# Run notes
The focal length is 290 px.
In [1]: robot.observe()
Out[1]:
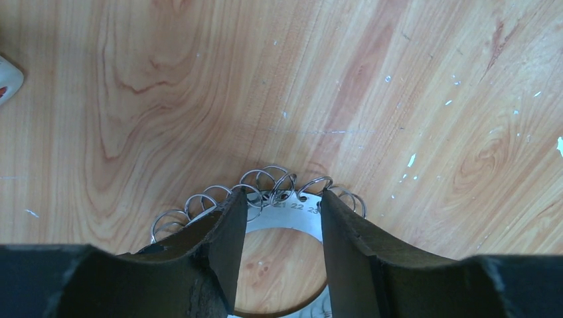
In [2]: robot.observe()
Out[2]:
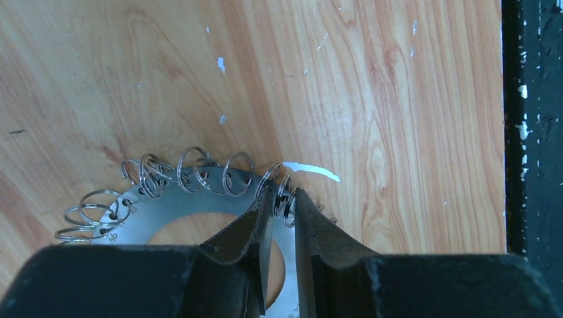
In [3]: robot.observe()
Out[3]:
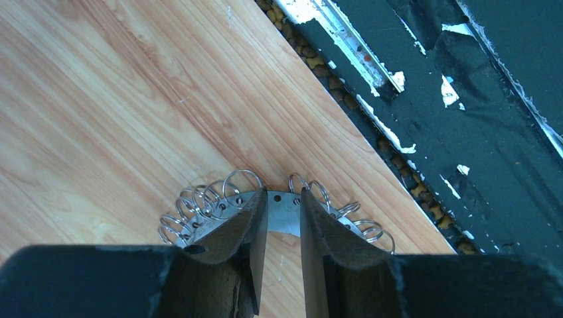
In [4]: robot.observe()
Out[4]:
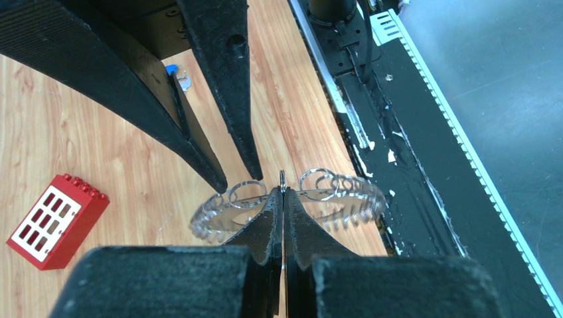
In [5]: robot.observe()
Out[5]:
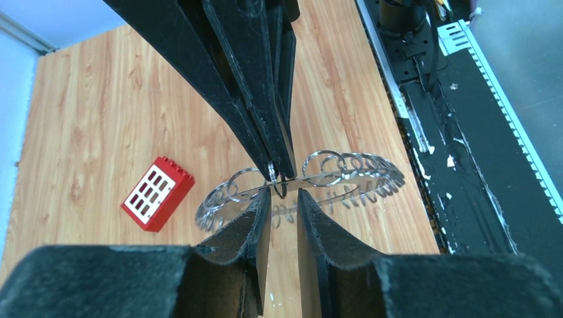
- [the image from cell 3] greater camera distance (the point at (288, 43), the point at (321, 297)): the point at (288, 43)
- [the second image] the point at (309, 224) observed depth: 9.7 cm
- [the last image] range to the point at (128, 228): 45.5 cm
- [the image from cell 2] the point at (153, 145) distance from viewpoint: 14.4 cm
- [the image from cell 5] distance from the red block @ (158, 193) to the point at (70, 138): 28.5 cm
